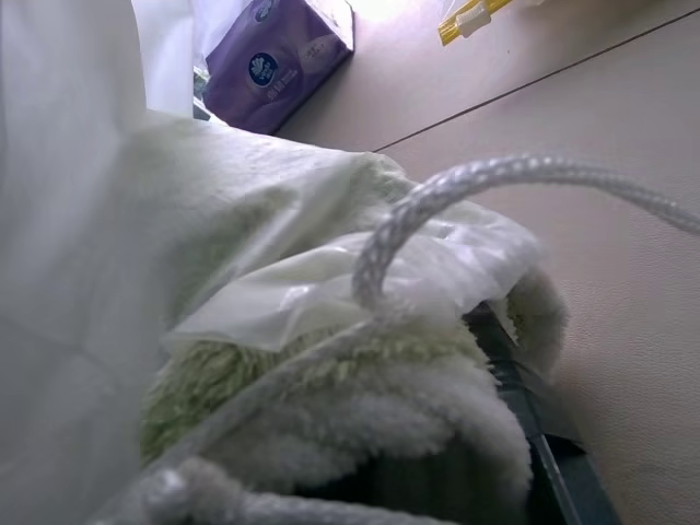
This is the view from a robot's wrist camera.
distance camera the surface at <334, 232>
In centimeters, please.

7.9

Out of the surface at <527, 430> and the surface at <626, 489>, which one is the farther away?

surface at <626, 489>

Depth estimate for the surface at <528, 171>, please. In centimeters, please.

6.3

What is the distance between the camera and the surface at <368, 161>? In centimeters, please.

8.5

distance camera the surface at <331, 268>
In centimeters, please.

6.5

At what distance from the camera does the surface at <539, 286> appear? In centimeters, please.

9.3

